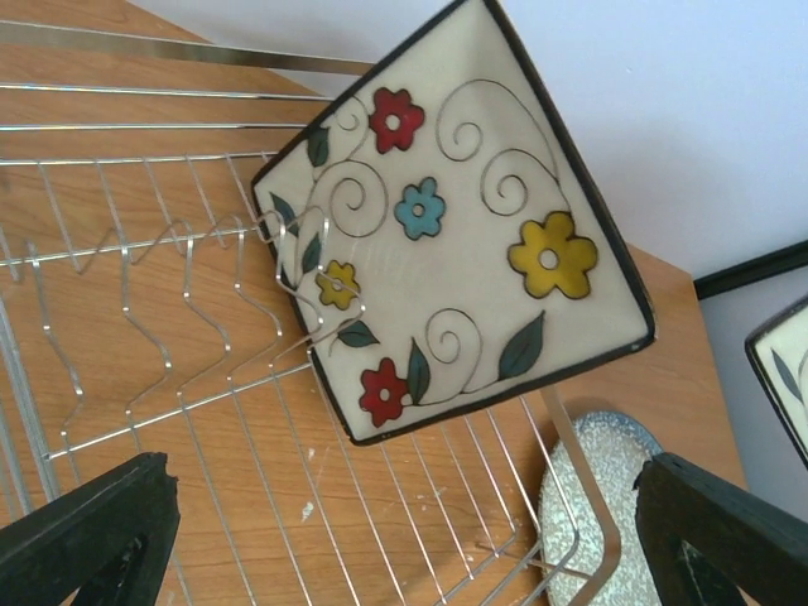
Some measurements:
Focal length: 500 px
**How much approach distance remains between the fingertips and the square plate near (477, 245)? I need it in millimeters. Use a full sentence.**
The axial distance from the jaws to the square plate near (477, 245) is 202mm.

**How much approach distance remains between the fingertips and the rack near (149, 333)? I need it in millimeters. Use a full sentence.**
The axial distance from the jaws to the rack near (149, 333) is 207mm.

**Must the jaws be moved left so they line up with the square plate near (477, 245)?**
no

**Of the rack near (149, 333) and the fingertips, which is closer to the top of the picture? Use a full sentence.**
The rack near (149, 333) is nearer the top of the picture than the fingertips.

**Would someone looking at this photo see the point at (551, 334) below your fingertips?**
No.

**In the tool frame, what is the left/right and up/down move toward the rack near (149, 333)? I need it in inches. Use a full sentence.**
Aligning the claw with the rack near (149, 333) in the gripper's frame takes 6.5in to the left and 3.1in down.

